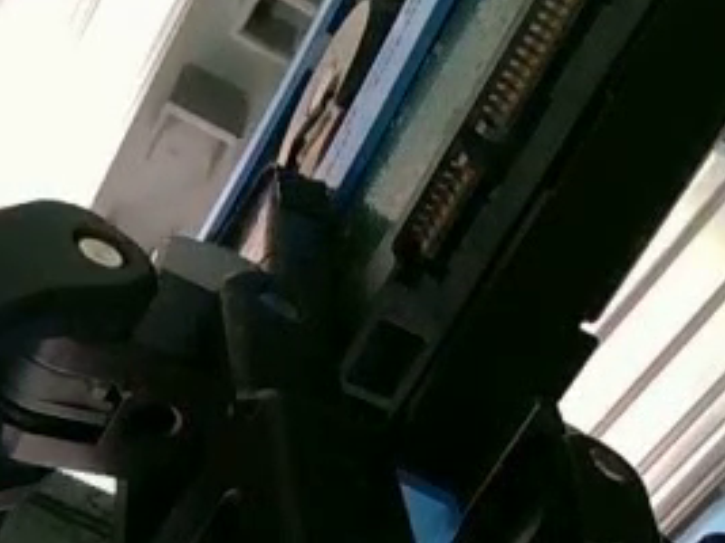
Question: How far back from the lens is the point at (278,237)?
(A) 140 mm
(B) 247 mm
Answer: A

Question: Which is further off, the point at (1,392) or the point at (191,12)?
(A) the point at (1,392)
(B) the point at (191,12)
Answer: B

Question: Depth to the point at (386,289), please.
(A) 121 mm
(B) 321 mm
(C) 523 mm
(D) 197 mm
Answer: A

Question: Is the point at (536,443) in excess of 200 mm from the lens?
(A) No
(B) Yes
Answer: A

Question: Estimate depth: the point at (468,305).
(A) 120 mm
(B) 322 mm
(C) 196 mm
Answer: A

